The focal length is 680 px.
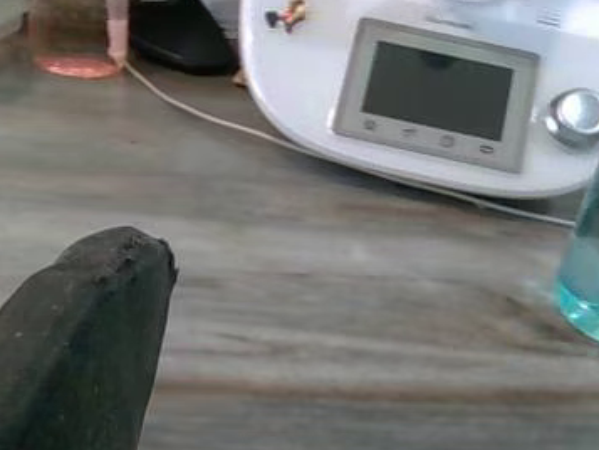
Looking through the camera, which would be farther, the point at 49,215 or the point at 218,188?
the point at 218,188

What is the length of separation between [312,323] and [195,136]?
21.4 centimetres

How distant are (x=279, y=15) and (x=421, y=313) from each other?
22.7cm

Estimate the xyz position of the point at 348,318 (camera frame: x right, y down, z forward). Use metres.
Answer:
(0.022, 0.041, 0.299)

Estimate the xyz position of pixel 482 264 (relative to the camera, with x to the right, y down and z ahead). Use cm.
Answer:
(9.9, 2.1, 36.1)

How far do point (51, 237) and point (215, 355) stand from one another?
0.365ft

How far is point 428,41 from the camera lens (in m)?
0.43

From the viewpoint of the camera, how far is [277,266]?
330mm

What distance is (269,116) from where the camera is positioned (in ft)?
1.39

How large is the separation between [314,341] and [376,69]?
0.21 metres

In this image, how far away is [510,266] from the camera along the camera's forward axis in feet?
1.19

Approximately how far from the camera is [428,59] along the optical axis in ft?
1.40

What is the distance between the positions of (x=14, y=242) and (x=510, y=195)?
0.895ft

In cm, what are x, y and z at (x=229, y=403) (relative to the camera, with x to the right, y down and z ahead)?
(-2.5, 6.3, 24.1)

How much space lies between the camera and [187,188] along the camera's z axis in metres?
0.39

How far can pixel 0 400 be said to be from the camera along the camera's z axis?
0.204 feet

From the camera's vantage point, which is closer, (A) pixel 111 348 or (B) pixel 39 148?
(A) pixel 111 348

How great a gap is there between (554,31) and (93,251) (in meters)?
0.41

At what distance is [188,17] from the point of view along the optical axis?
0.57 m

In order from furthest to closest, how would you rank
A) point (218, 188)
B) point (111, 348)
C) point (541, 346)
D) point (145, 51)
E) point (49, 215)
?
point (145, 51) → point (218, 188) → point (49, 215) → point (541, 346) → point (111, 348)

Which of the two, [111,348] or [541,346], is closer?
[111,348]

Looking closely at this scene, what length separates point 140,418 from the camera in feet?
0.29

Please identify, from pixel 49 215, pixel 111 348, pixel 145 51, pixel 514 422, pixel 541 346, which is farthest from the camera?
pixel 145 51
